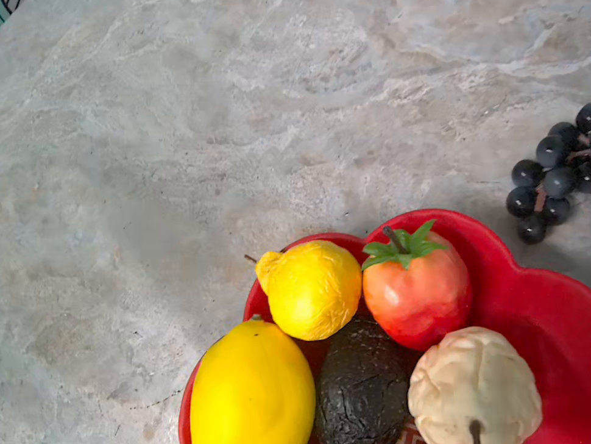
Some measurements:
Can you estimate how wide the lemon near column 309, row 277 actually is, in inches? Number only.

2.0

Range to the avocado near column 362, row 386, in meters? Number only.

0.220

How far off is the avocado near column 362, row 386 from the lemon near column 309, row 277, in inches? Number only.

2.4

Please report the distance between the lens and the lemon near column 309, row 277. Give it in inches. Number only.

8.3

